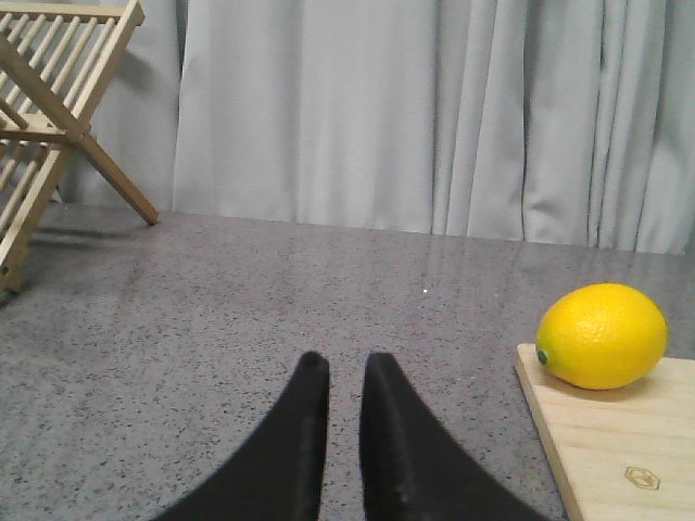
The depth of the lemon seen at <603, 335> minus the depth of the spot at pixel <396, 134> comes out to -361 millimetres.
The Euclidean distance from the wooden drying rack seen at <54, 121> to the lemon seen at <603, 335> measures 497 millimetres.
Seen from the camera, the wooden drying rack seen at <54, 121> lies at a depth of 508 millimetres.
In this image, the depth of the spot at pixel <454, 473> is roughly 72 millimetres.
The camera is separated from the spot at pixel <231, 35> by 675 millimetres.
